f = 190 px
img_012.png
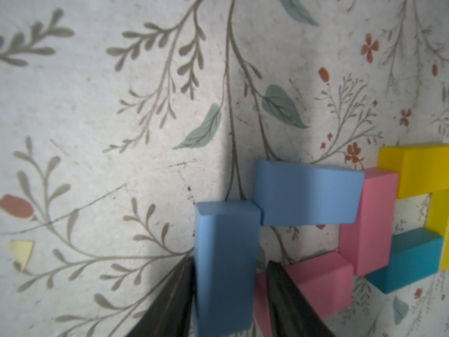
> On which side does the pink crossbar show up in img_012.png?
Right.
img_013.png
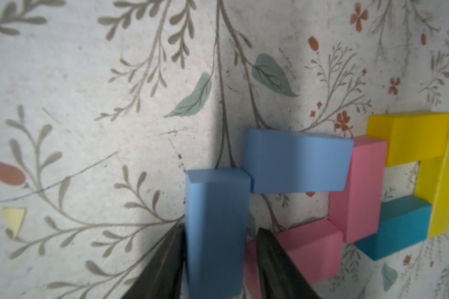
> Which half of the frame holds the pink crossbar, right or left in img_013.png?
Right.
